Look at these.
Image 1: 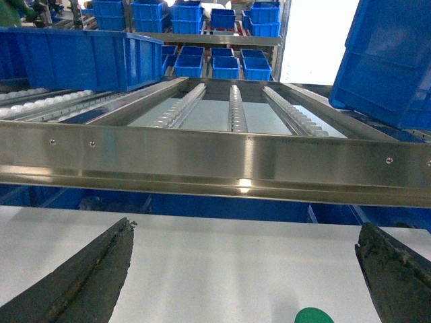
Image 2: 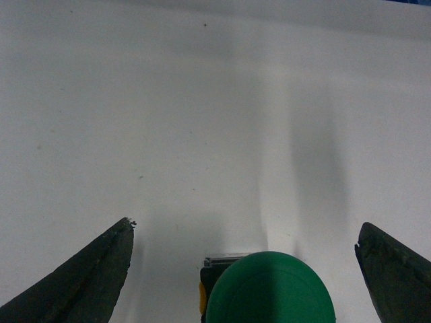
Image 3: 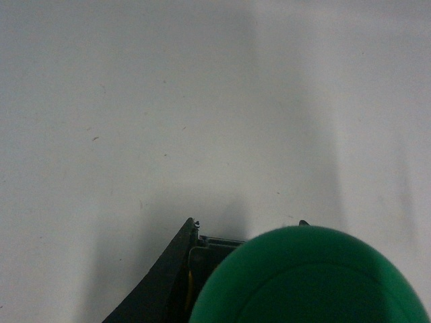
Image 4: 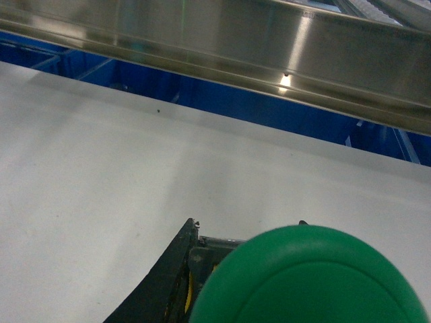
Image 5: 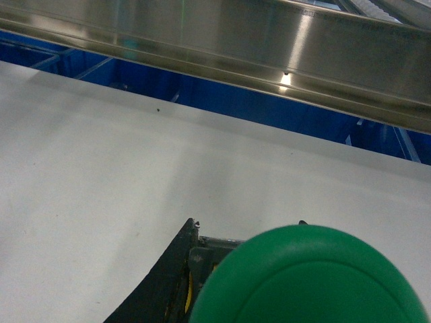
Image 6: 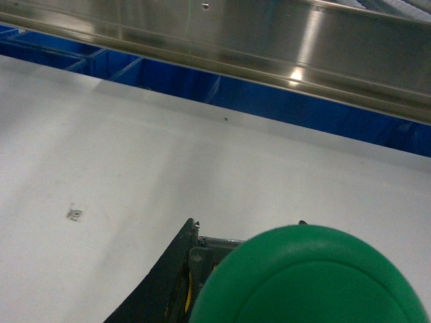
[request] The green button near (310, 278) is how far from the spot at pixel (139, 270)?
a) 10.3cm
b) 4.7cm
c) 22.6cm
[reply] c
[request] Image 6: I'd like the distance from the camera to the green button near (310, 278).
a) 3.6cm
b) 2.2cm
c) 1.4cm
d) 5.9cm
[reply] d
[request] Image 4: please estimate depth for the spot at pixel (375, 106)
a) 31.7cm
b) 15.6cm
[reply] a
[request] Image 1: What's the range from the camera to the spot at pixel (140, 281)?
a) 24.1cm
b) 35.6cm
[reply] b
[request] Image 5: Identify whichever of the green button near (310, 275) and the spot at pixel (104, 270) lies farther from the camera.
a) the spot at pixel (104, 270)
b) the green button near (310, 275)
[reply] a
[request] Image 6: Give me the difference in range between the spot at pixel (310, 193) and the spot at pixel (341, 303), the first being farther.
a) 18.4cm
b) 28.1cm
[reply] b
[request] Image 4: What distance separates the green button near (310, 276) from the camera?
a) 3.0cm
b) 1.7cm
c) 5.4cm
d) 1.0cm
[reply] c
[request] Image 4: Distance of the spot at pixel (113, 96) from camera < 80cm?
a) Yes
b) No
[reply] a
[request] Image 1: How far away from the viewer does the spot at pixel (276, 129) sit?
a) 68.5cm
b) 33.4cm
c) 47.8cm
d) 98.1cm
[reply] a
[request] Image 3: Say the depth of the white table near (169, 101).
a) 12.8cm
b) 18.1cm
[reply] a
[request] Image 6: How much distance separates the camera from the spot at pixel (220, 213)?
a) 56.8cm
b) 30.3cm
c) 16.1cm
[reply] b
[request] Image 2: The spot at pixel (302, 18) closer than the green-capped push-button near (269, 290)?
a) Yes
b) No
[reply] b
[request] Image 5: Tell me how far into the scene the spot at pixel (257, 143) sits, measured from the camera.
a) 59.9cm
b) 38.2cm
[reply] b
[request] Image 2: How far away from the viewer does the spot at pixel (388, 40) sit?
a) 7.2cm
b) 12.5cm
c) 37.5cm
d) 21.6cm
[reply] d
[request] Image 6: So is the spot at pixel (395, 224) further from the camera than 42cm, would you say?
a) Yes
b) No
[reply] b
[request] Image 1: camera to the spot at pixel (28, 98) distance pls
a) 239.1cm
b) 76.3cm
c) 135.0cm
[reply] b
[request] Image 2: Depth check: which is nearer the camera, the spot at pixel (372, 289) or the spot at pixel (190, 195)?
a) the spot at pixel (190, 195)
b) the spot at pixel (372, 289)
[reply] b
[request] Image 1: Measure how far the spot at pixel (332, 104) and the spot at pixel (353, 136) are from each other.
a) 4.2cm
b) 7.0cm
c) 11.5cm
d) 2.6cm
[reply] c
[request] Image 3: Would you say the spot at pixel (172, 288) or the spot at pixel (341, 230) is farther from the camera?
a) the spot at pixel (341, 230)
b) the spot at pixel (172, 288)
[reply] a
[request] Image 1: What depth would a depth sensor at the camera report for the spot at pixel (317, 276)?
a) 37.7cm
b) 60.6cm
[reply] a
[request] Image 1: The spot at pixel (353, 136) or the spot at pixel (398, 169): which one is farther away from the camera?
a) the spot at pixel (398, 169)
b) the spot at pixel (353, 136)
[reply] b
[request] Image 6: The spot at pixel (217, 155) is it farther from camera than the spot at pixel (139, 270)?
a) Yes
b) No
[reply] a
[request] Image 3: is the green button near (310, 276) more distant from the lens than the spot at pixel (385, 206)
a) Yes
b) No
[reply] b
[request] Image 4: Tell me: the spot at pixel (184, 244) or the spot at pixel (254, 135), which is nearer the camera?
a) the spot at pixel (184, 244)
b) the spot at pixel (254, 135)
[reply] a
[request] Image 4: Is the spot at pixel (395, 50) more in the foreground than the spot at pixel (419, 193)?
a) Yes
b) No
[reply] a
